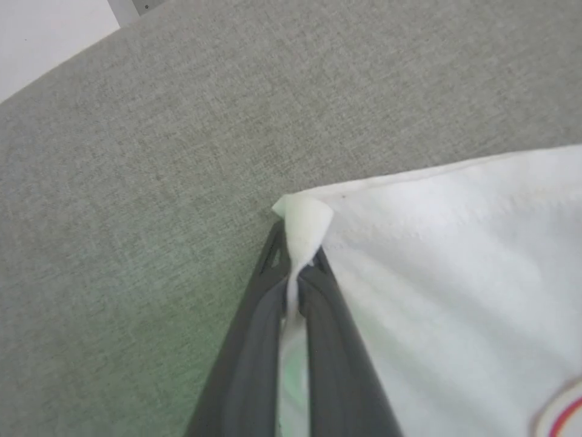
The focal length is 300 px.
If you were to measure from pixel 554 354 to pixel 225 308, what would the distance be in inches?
4.16

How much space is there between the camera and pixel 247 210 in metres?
0.095

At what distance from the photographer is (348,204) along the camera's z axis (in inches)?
3.71

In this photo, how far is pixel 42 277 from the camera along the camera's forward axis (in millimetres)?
97

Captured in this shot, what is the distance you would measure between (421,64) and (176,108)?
0.084 meters

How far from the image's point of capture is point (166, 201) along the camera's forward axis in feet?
0.318

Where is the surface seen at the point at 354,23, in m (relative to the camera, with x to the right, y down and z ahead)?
(0.022, -0.068, 0.100)

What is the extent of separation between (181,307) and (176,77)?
0.260 feet

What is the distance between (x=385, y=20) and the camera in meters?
0.099

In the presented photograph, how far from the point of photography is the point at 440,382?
0.306ft

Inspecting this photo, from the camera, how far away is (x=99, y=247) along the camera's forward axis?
0.097 meters

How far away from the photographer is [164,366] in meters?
0.093

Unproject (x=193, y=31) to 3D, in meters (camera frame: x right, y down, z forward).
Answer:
(-0.036, -0.068, 0.104)

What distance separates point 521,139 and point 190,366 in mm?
127

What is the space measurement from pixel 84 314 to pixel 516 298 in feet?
0.459

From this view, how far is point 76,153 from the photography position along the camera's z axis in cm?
10.1

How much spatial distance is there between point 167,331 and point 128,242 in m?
0.032

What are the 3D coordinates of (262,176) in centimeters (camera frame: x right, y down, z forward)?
(-0.9, -1.4, 9.6)
